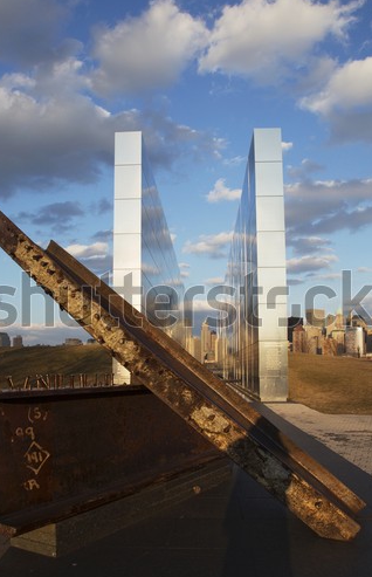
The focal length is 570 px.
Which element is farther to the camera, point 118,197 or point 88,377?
point 118,197

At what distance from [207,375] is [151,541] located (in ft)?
5.94

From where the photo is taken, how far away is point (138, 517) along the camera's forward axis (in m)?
5.08

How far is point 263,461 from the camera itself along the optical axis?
3998mm

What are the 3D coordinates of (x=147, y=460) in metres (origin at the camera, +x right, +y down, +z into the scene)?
(-0.38, 1.72, 5.59)

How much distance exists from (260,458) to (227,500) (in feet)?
7.52

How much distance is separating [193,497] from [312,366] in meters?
26.9

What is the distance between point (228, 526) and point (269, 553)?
0.81 m

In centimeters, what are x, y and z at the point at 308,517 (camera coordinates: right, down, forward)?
(92, 173, 421)

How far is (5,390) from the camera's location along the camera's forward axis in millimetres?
4035

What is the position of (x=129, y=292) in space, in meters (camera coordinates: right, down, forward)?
(-1.88, 0.12, 18.68)

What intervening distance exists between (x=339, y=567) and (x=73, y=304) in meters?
2.66

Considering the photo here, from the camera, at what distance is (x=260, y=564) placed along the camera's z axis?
3980 millimetres

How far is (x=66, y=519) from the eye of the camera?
4.19m

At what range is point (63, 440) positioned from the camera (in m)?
4.46

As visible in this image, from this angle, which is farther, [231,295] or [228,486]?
[231,295]

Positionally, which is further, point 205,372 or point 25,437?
point 205,372

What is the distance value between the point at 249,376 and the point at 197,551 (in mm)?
22060

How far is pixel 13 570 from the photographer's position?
3855 millimetres

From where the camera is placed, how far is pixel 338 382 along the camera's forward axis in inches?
1044

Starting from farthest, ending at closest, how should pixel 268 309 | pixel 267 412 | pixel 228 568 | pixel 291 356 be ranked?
pixel 291 356 > pixel 268 309 > pixel 267 412 > pixel 228 568

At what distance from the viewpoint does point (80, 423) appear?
4.66m

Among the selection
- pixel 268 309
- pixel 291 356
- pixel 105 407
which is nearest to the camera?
pixel 105 407
